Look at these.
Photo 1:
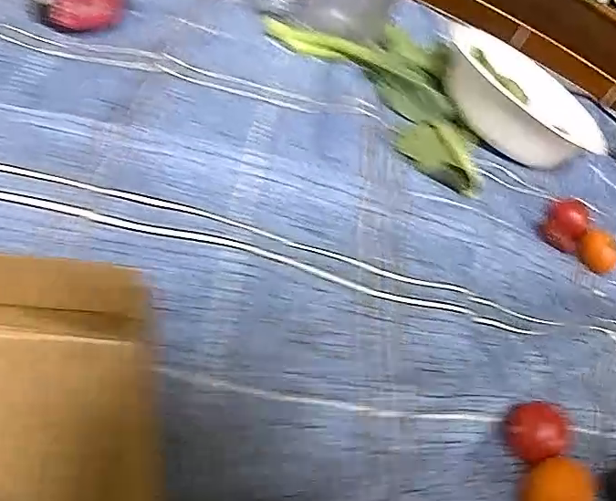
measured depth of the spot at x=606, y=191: 47 centimetres.
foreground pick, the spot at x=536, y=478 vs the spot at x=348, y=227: The spot at x=536, y=478.
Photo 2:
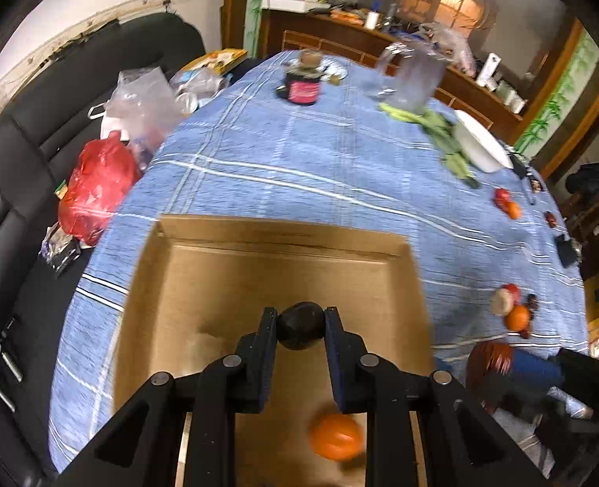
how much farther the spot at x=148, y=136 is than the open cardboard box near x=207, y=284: 32 centimetres.
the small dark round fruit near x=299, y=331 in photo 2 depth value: 11 centimetres.
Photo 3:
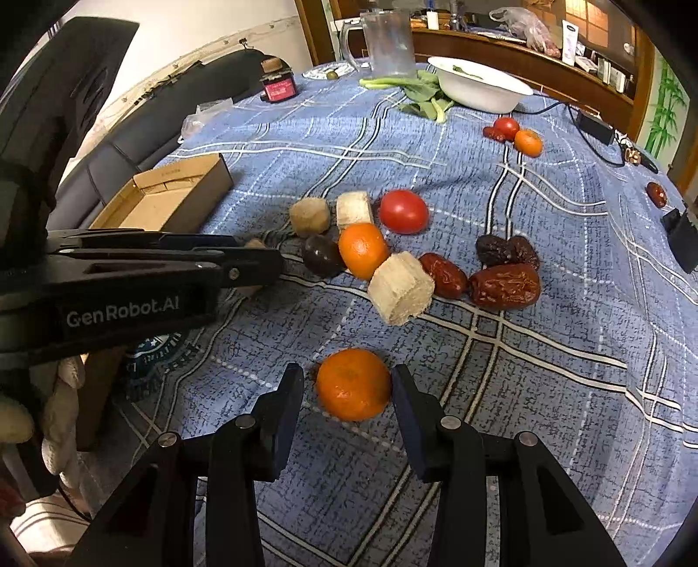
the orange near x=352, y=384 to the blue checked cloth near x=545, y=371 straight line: 11 centimetres.
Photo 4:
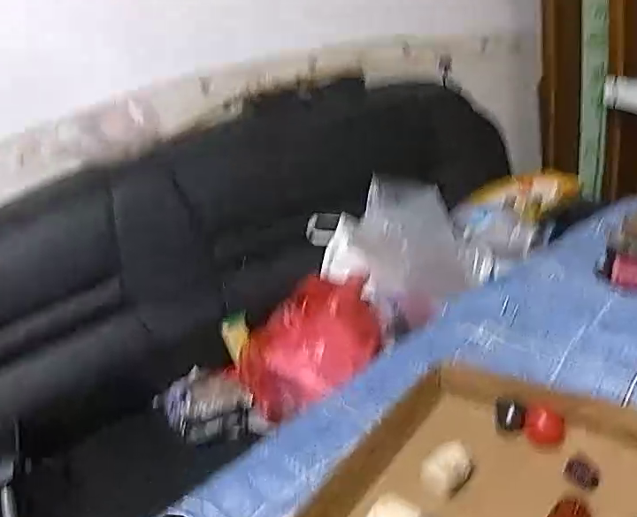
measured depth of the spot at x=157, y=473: 88 centimetres.
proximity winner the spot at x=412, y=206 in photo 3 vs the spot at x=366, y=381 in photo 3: The spot at x=366, y=381 in photo 3.
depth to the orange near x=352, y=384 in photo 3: 11 centimetres.
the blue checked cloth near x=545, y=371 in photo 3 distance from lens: 11 centimetres.
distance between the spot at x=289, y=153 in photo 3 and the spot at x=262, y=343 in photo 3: 21 centimetres.
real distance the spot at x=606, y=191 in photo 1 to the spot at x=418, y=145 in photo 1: 21 centimetres.
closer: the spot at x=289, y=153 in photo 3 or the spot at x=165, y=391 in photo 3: The spot at x=165, y=391 in photo 3.
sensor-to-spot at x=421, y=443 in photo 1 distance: 23 centimetres.
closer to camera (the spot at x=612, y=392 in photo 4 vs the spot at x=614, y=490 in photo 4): The spot at x=614, y=490 in photo 4.
